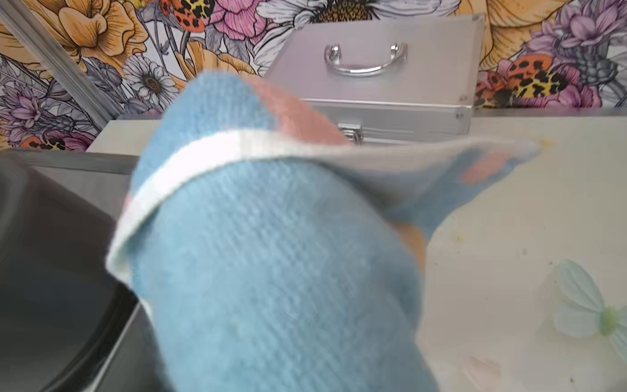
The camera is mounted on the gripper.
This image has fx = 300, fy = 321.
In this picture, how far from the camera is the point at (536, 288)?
It's 33.5cm away.
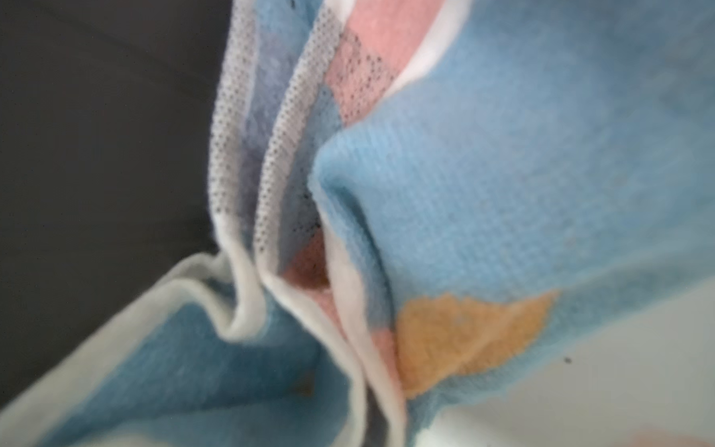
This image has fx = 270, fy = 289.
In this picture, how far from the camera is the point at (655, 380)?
It's 7.3cm away.
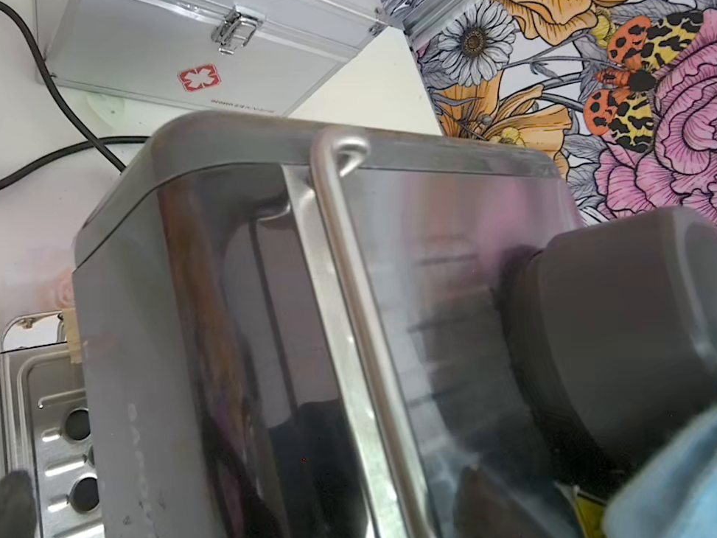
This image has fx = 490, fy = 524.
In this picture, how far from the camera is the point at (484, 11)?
It's 79.2cm away.
